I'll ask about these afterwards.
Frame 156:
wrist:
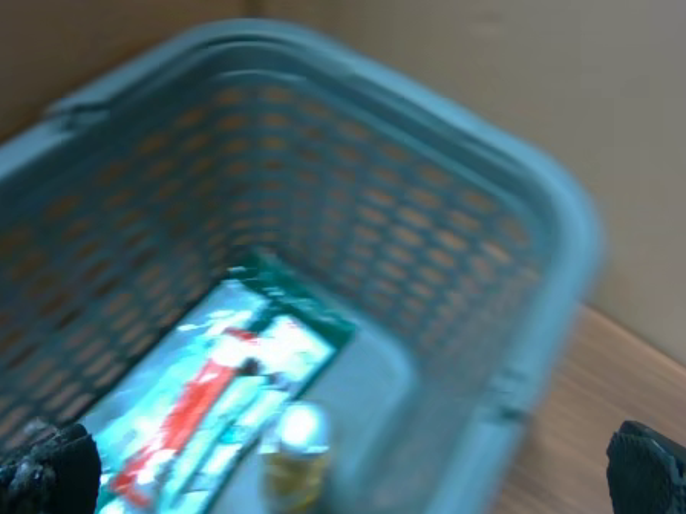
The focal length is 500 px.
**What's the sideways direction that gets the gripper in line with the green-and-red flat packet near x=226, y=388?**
left

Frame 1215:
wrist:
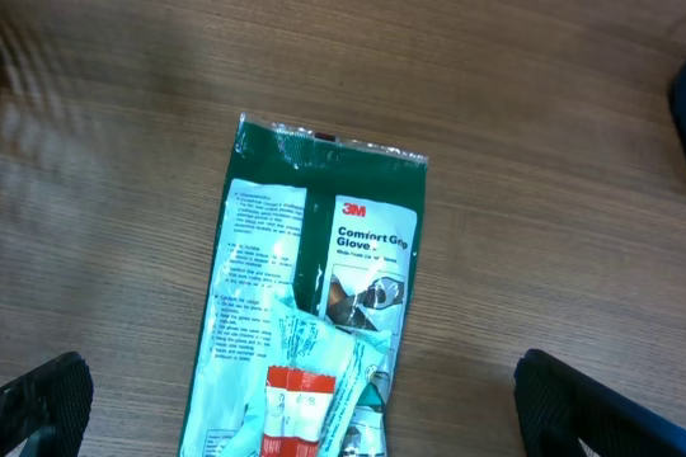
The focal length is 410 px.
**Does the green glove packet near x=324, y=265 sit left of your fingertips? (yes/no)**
no

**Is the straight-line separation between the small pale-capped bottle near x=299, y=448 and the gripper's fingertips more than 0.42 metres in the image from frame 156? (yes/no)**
no

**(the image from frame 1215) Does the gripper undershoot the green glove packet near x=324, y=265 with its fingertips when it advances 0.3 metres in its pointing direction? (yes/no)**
no

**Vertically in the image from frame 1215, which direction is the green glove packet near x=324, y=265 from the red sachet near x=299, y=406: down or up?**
up

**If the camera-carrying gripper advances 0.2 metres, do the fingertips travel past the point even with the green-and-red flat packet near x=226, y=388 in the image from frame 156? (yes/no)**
no

